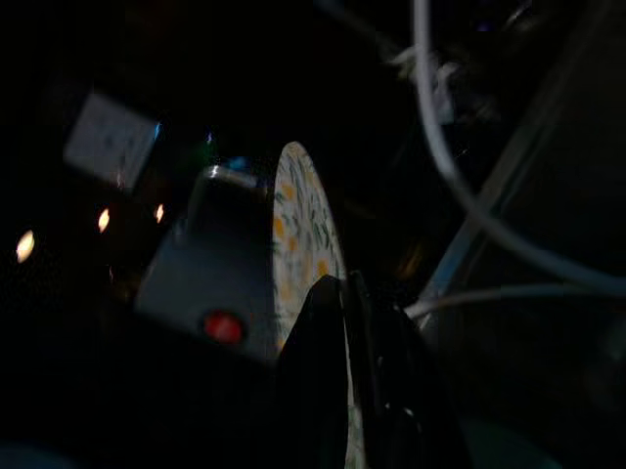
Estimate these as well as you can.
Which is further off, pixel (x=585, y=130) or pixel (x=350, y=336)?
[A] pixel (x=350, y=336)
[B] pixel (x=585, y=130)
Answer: B
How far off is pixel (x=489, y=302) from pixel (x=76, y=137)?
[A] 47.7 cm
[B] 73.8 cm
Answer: A
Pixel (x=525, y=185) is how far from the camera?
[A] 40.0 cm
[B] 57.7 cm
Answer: A
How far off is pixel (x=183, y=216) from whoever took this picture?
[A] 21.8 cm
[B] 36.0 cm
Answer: B
